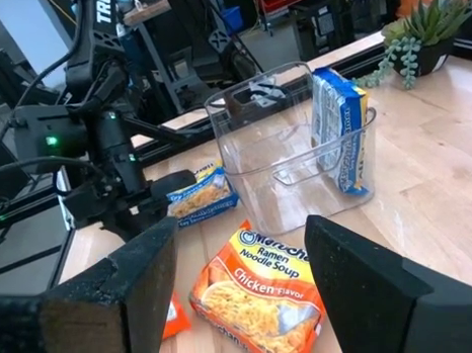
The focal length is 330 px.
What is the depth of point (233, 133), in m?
0.575
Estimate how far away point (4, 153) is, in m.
2.905
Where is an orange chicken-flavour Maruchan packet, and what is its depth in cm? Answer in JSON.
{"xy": [255, 296], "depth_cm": 29.9}
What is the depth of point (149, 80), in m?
2.926
